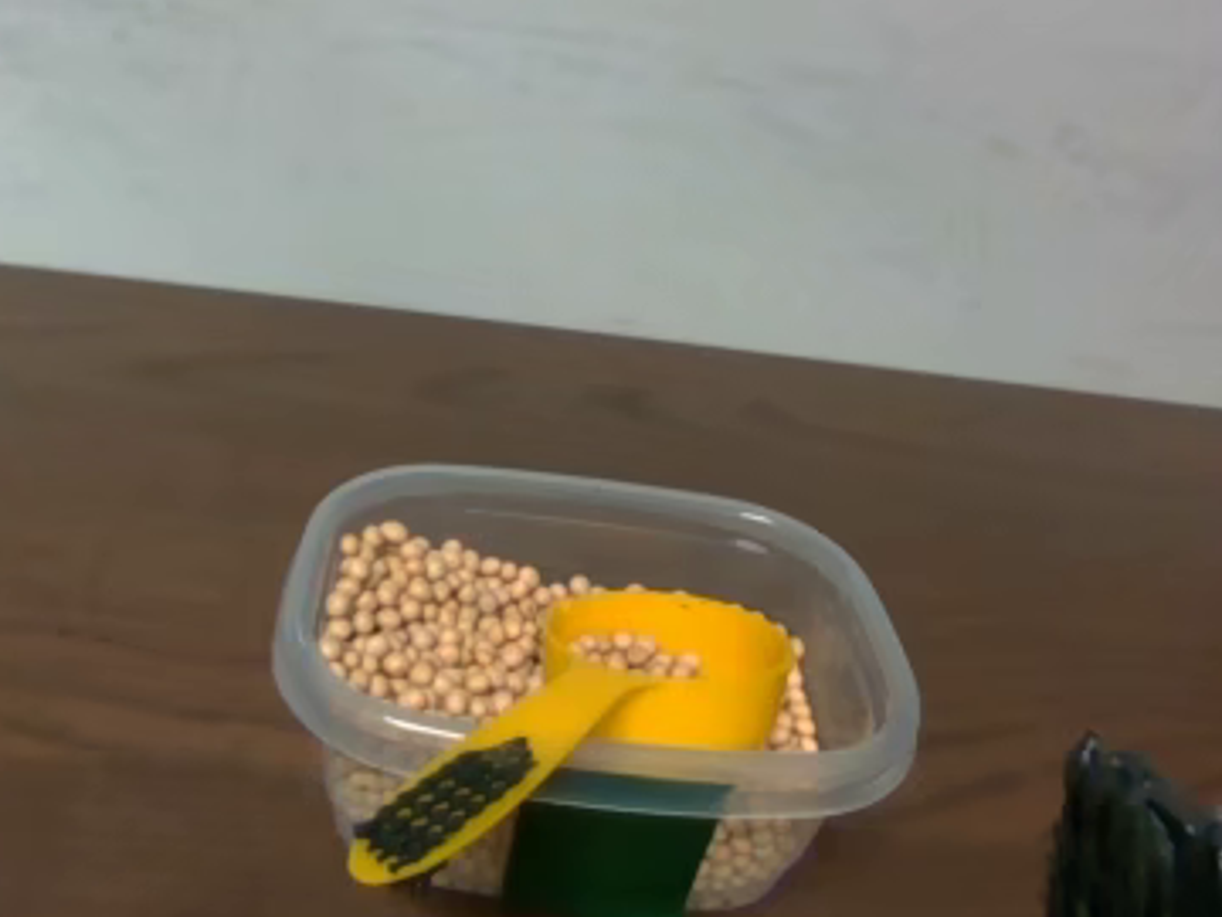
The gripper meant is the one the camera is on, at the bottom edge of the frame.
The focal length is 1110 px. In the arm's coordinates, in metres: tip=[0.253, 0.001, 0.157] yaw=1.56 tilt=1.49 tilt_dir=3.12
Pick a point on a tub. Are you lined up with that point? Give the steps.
Tub: pixel (863, 735)
Where the gripper would land, going straight down: below the picture
Offset right in the picture ≈ 0.105 m
Offset up in the picture ≈ 0.144 m
Picture right, in the arm's axes = (cos(yaw), sin(yaw)) = (cos(1.56), sin(1.56)) = (0.011, 1.000)
Picture up, in the arm's axes = (-sin(yaw), cos(yaw)) = (-1.000, 0.011)
Move = offset right · picture right + offset up · picture up = 0.105 · (0.011, 1.000) + 0.144 · (-1.000, 0.011) = (-0.143, 0.107) m
Goal = tip + move = (0.253, 0.001) + (-0.143, 0.107) = (0.110, 0.108) m
Length of the move = √((-0.143)² + 0.107²) = 0.179 m
Lined up (within 0.02 m)? 0.179 ≥ 0.02, so no
